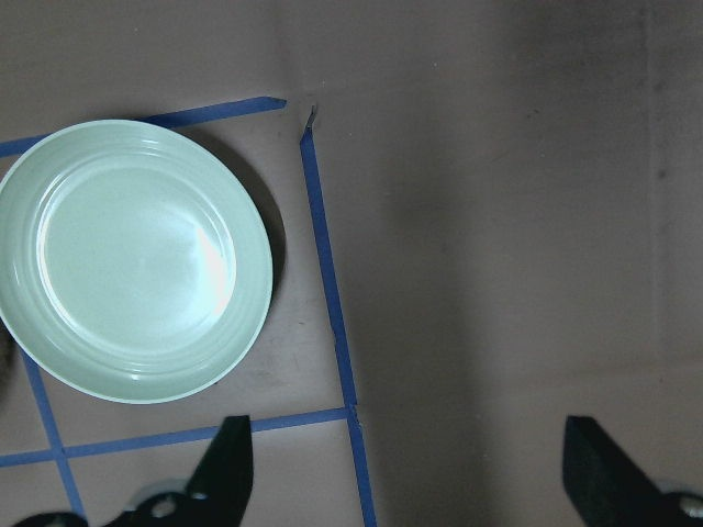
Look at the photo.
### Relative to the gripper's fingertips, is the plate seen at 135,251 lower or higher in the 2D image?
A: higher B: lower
A: higher

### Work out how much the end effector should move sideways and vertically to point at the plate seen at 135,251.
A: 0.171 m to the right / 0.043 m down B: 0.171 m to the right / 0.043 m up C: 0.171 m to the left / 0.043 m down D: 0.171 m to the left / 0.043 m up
D: 0.171 m to the left / 0.043 m up

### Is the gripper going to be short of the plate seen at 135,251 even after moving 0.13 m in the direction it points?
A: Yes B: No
A: Yes

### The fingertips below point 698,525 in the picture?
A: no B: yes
A: no

